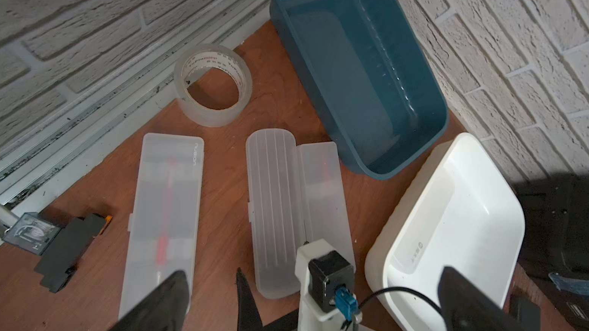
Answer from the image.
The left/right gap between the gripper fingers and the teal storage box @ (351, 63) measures 71 millimetres right.
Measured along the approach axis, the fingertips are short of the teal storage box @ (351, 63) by 441 millimetres.
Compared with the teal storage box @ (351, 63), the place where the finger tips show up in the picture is lower.
